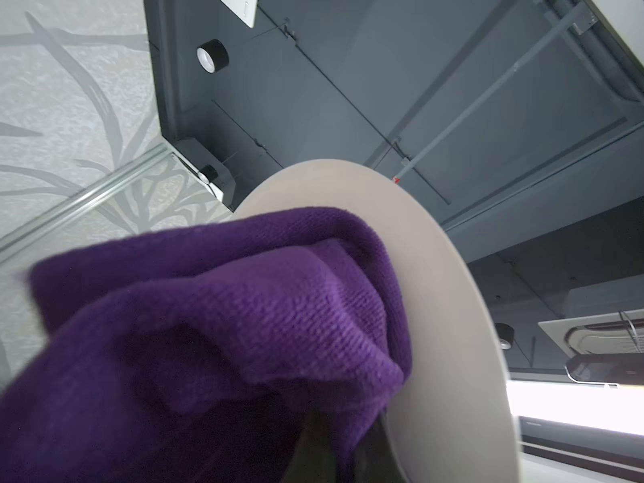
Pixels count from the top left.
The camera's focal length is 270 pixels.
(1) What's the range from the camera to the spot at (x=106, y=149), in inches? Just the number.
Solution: 26.2
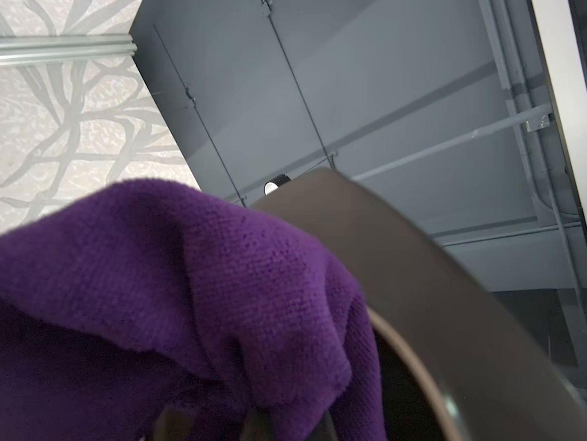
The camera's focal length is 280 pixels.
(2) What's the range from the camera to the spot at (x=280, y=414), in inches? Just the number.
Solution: 2.5
